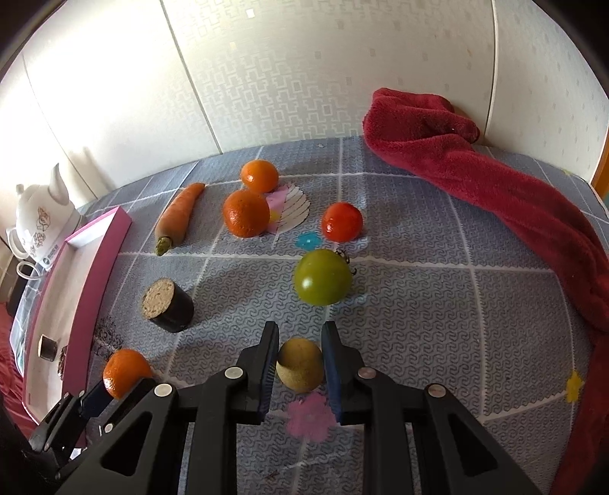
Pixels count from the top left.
Operator: Quick check: how far is the small yellow-brown fruit at (299, 364) from the red towel at (495, 198) (centimeters)? Number only.
Robot: 19.0
Operator: Quick check: the red tomato at (341, 222) wider than 5 centimeters?
Robot: No
Operator: How far do you reckon the dark cut cylinder at (167, 305) is from the green tomato at (322, 282) (centimeters)? Number only.
Robot: 10.2
Operator: Find the real distance, not the image one, between the carrot at (179, 217) and the red tomato at (341, 222). Measure in centimeters. Number only.
Robot: 15.1
